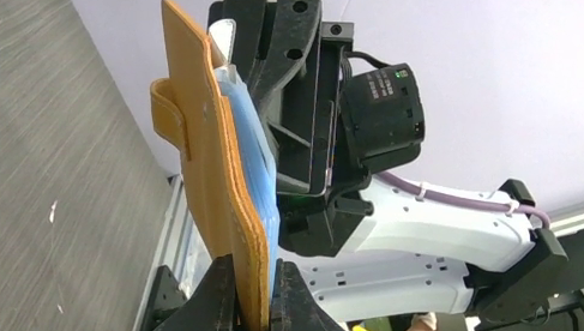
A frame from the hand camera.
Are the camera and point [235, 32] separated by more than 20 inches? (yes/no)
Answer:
No
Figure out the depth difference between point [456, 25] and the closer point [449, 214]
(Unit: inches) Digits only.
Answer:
11.1
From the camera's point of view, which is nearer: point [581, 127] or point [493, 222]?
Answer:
point [493, 222]
